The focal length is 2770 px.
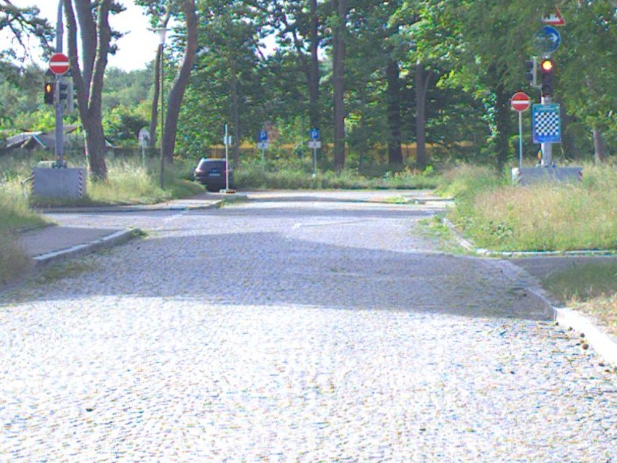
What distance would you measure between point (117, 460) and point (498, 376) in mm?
5576

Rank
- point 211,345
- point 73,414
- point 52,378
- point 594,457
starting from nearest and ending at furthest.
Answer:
point 594,457, point 73,414, point 52,378, point 211,345

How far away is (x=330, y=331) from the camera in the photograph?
907 inches

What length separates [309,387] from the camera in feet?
57.6

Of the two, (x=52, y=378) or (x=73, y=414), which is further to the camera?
(x=52, y=378)

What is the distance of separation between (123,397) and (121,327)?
267 inches

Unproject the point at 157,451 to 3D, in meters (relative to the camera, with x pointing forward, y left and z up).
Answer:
(14.04, 0.77, -1.10)

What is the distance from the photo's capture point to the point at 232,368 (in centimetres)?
1885

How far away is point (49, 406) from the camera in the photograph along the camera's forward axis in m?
16.5

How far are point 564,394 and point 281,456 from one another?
4348mm

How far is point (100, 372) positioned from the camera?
18899 mm

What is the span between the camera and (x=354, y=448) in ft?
46.2

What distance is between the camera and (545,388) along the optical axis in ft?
58.8

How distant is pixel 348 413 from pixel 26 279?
56.5 ft

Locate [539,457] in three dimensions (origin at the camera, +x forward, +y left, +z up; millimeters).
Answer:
(13788, -1155, -1119)

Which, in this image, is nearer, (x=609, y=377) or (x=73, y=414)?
(x=73, y=414)

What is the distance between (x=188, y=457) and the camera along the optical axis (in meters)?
13.6

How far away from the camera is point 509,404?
16684mm

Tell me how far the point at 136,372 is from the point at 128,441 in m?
4.29

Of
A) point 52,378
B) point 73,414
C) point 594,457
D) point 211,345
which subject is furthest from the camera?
point 211,345

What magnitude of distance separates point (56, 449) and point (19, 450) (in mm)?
193

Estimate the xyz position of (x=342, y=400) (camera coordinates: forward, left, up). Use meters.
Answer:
(16.76, -0.21, -1.01)

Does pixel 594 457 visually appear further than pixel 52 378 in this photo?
No
